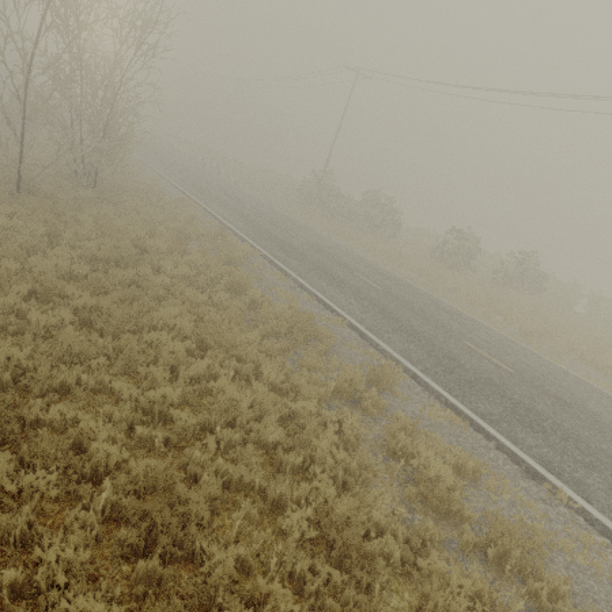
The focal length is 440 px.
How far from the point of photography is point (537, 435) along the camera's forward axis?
10.3 meters

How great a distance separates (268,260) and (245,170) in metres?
34.2

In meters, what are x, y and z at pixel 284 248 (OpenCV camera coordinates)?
(-1.00, -2.69, 19.59)

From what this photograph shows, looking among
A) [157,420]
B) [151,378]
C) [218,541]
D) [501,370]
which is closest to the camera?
[218,541]

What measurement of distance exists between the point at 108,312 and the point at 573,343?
60.6 ft

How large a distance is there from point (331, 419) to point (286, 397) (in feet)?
3.30

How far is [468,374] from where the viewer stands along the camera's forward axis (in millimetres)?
12244

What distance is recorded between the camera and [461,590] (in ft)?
18.6

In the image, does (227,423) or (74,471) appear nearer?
(74,471)

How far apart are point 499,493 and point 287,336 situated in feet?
16.6

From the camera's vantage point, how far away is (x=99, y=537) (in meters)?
4.98

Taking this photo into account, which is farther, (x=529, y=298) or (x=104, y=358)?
(x=529, y=298)

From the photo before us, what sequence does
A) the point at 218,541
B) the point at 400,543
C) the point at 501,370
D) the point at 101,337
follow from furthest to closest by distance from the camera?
the point at 501,370 > the point at 101,337 > the point at 400,543 > the point at 218,541

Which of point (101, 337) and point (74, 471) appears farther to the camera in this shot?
point (101, 337)

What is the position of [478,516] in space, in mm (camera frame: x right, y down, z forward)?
(2536, 3090, 7184)

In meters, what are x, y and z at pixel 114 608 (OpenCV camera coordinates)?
(-1.72, 2.67, 4.07)

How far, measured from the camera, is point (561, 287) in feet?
98.9

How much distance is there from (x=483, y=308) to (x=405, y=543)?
16820mm

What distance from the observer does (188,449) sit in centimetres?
656

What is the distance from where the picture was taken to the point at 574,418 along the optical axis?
459 inches

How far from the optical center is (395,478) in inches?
303

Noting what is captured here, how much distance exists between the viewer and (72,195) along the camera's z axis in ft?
56.8

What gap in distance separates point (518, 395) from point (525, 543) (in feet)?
17.5
